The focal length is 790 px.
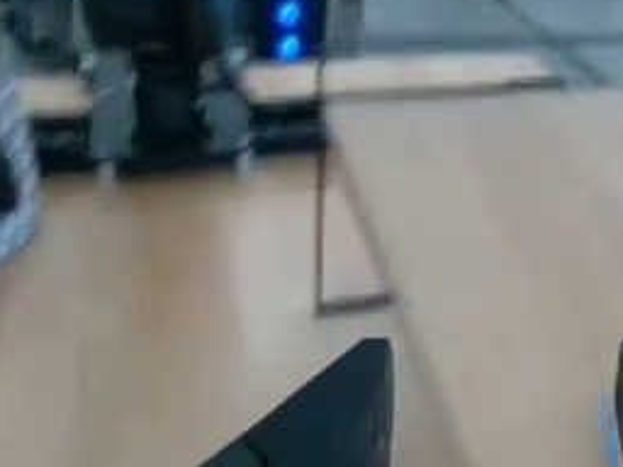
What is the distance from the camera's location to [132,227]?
1.942 feet

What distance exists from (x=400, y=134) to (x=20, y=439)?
0.248 meters

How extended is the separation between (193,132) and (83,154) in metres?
0.083

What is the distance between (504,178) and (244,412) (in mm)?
192

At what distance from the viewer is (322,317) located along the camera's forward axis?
1.666 feet

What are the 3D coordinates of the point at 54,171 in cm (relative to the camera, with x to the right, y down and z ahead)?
(-19.3, -4.7, 64.9)

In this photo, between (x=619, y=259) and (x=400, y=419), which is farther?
(x=400, y=419)

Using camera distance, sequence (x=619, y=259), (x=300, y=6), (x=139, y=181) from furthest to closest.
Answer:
(x=300, y=6)
(x=139, y=181)
(x=619, y=259)

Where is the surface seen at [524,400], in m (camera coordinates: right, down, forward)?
(0.069, 0.054, 0.251)

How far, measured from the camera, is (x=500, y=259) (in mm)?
316

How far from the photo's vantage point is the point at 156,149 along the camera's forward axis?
2.129 ft

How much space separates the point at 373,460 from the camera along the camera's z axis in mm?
87

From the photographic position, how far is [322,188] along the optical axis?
0.623 m

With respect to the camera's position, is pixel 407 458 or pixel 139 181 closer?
pixel 407 458

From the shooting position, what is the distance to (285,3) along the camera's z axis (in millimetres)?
2746

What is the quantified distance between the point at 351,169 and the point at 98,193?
12.15 inches

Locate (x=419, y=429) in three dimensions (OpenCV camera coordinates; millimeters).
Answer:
(60, 107, 429)

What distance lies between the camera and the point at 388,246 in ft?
1.058

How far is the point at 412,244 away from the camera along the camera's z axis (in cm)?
32.4

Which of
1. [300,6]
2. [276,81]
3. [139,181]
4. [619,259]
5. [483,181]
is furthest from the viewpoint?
[300,6]

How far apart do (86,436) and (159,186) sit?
0.248 metres

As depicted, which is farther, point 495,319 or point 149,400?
point 149,400

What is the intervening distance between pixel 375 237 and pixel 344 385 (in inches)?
9.52
